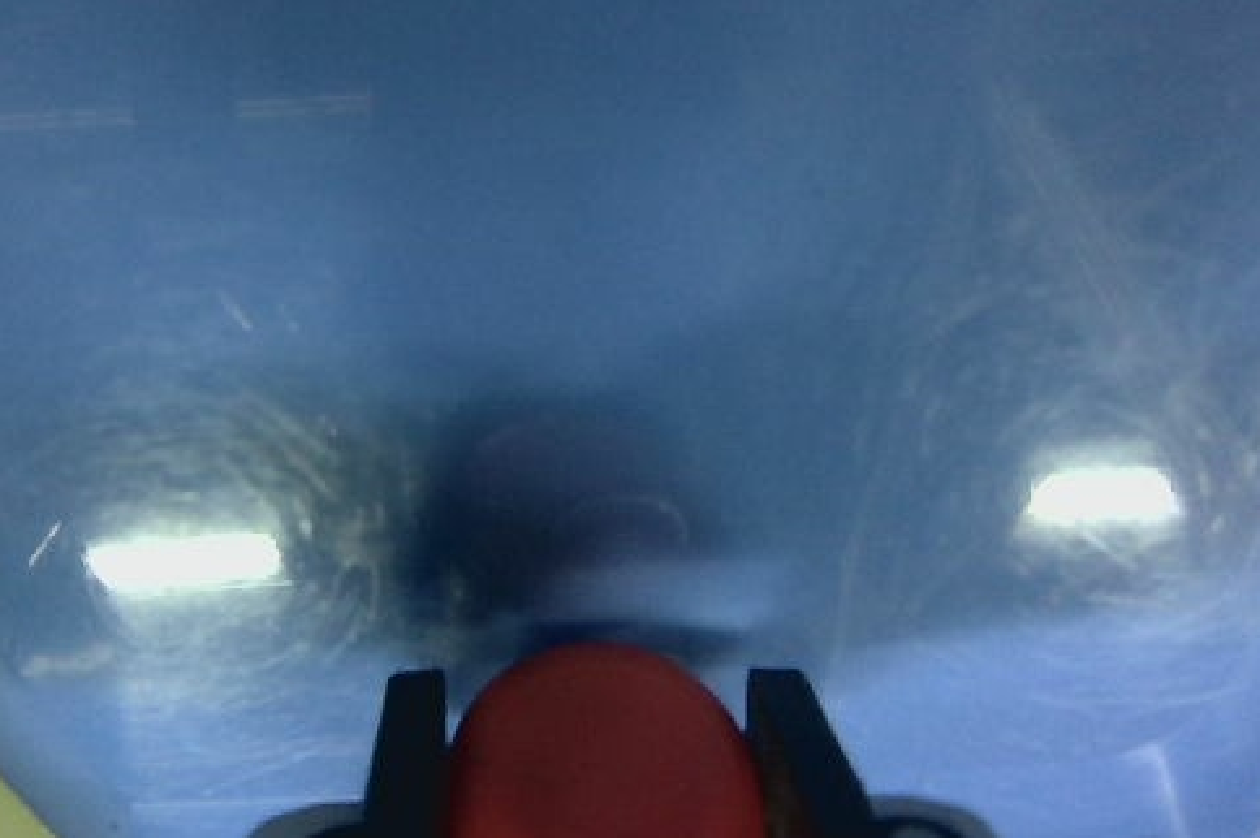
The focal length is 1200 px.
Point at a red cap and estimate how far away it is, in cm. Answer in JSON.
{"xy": [605, 784], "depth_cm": 12.8}
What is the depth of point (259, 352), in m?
0.121
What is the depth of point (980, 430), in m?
0.133
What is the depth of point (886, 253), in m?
0.115
